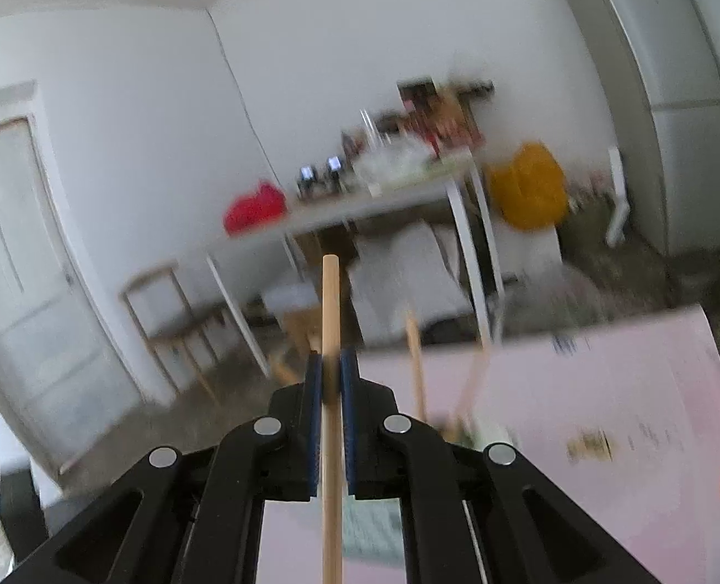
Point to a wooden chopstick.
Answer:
(330, 410)

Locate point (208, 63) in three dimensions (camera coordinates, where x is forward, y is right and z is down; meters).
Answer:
(2.049, -1.161, -1.816)

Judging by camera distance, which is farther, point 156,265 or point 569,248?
point 156,265

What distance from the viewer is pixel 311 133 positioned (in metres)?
2.243

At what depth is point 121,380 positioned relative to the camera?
163.3 centimetres

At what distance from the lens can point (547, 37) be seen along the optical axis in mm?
1321

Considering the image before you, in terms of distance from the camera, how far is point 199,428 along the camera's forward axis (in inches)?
53.74

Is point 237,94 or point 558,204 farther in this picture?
point 237,94

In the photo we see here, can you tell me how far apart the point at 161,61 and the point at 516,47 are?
2.346 m

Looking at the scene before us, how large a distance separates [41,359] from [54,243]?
66.9 centimetres

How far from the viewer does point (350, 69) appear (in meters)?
1.904

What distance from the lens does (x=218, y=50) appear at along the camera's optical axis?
2127mm

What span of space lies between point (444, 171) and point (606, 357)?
0.672m

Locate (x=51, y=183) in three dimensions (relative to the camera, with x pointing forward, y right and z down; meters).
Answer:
(1.201, -1.663, -0.582)

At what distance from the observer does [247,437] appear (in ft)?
0.236

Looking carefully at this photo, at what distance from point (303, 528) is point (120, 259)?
1758mm

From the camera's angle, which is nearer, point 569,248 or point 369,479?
point 369,479

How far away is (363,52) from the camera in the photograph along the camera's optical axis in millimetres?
1811
